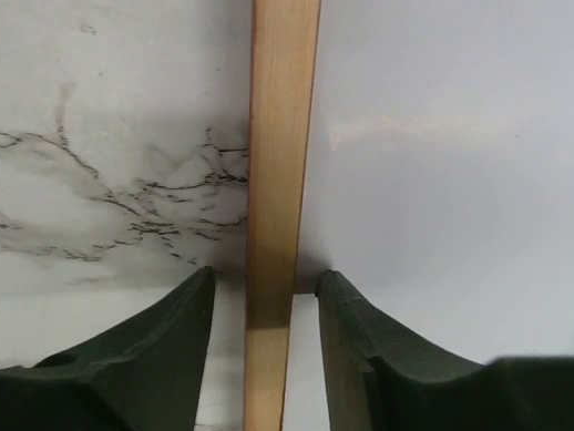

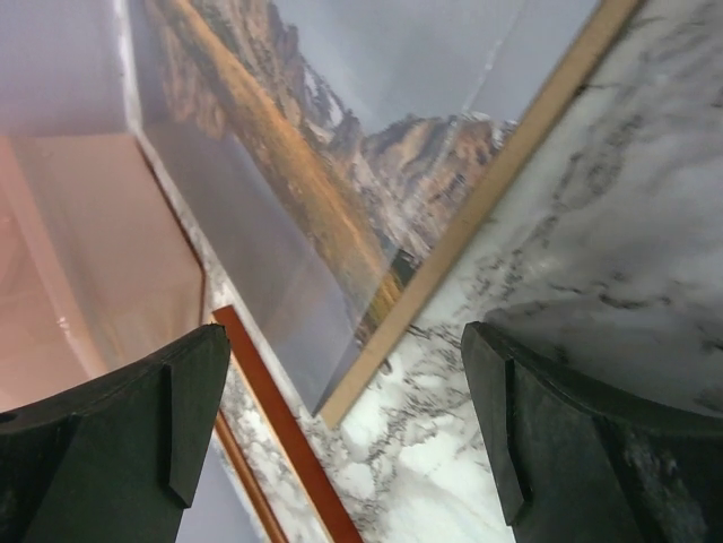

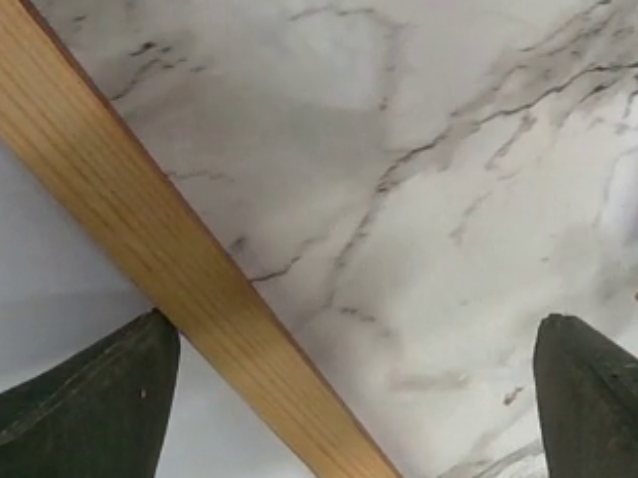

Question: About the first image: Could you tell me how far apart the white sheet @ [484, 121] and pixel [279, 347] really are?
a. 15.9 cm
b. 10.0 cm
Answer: b

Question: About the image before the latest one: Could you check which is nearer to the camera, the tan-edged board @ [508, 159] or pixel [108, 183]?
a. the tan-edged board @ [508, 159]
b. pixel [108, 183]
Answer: a

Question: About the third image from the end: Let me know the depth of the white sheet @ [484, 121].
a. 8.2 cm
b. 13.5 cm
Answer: b

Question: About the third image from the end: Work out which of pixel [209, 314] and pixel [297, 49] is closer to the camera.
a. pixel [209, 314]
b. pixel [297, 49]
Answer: b

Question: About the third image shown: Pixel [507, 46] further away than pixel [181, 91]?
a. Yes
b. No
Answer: a

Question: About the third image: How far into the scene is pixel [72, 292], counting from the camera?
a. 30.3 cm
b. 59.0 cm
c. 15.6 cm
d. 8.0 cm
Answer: c

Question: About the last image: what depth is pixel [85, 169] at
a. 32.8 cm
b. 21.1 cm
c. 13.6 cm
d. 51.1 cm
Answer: c

